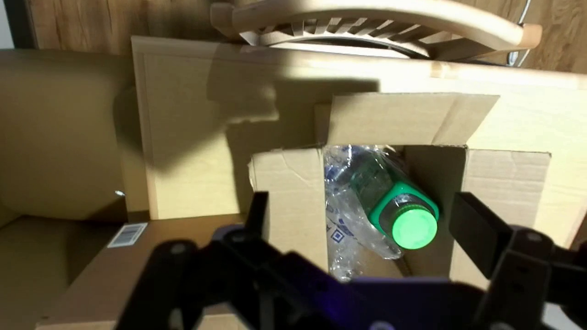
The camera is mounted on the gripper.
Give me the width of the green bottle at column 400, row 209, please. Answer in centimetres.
8.1 centimetres
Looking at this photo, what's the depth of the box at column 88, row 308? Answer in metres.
0.479 metres
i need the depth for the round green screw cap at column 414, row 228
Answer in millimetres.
432 millimetres
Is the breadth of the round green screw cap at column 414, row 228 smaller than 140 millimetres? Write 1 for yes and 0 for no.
1
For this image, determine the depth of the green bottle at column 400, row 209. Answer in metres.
0.434 metres
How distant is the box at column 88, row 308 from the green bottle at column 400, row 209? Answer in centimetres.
45.6 centimetres
